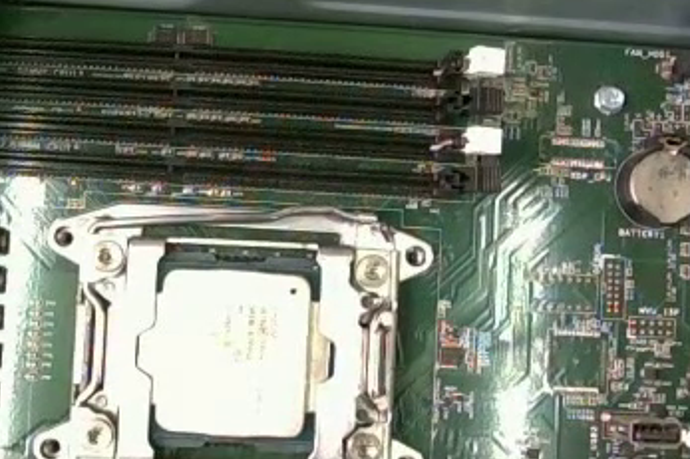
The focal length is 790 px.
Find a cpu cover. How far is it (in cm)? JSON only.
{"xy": [376, 362], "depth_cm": 20.4}
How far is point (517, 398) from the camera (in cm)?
21.2
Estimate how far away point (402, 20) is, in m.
0.213
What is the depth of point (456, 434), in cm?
21.1
